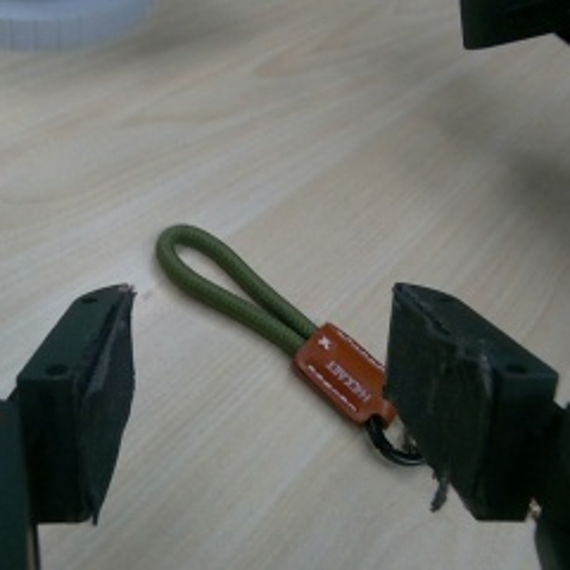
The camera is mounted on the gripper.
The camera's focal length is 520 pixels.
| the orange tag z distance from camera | 7 inches |
